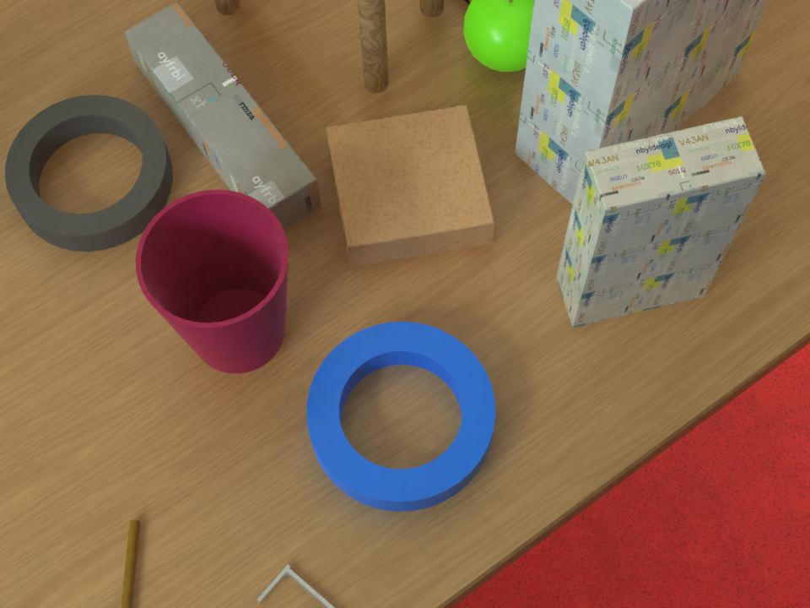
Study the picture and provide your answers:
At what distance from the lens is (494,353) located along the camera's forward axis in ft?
2.635

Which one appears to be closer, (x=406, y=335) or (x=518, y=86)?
(x=406, y=335)

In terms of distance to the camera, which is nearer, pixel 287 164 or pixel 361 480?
pixel 361 480

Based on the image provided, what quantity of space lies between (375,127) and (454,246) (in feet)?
0.315

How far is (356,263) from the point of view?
825 mm

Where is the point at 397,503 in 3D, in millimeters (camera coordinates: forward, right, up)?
(746, -4, -119)

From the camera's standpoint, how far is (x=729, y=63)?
84.5 centimetres

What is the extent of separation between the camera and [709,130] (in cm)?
67.7

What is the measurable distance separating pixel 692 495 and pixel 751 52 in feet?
2.074

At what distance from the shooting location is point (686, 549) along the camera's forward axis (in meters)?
1.360

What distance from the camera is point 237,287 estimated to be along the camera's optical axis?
819mm

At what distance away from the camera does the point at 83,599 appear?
0.745 m

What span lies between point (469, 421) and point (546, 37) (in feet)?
0.763

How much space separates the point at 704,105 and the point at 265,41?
31.5cm

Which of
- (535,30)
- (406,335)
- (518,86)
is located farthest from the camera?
(518,86)

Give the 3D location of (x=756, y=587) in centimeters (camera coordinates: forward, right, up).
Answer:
(134.2, 37.8, -30.4)

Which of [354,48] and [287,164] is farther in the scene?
[354,48]

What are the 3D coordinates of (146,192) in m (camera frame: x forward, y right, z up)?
(0.827, -0.171, 0.073)

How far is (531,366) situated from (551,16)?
224 mm

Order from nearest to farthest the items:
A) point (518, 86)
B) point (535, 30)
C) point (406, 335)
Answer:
point (535, 30)
point (406, 335)
point (518, 86)

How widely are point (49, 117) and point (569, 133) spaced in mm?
353

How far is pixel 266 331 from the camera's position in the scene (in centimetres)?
74.4

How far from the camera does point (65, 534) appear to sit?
2.496 ft
